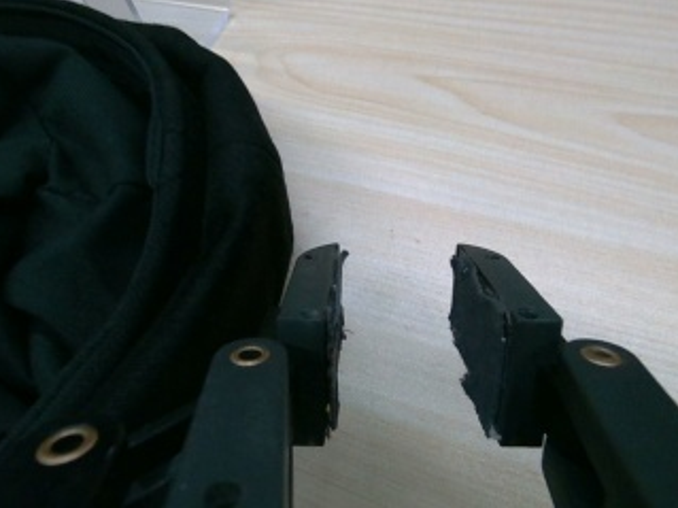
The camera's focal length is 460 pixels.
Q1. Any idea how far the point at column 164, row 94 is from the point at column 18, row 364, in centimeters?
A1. About 8.0 cm apart.

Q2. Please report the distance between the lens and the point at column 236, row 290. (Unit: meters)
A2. The camera is 0.112 m from the point at column 236, row 290.

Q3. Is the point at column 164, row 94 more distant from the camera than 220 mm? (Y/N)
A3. N

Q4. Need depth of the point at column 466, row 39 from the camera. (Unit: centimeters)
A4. About 22.6 cm.

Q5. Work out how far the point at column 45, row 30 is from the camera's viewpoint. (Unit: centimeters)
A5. Around 15.6 cm.

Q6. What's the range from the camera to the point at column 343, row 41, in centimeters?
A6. Close to 23.5 cm.

